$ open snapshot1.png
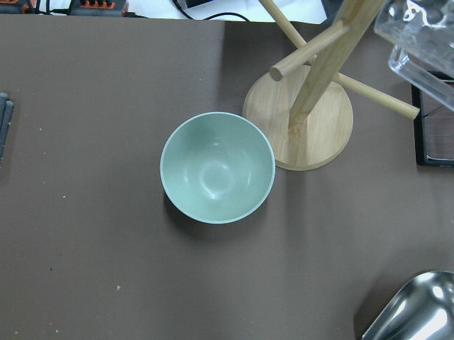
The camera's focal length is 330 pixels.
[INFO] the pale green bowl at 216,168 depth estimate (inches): 17.1
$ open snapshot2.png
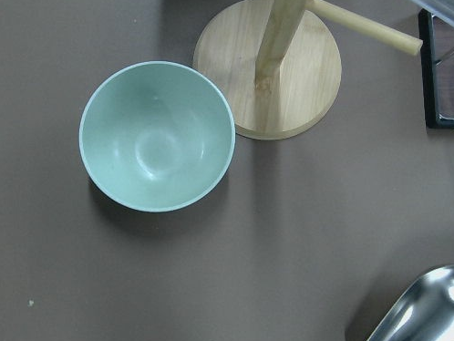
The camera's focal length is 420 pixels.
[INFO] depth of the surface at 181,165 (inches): 16.1
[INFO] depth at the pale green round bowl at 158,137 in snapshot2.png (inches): 16.3
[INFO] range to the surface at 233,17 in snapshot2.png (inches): 17.3
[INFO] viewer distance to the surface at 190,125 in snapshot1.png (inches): 15.8
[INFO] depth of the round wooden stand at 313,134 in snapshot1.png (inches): 17.4
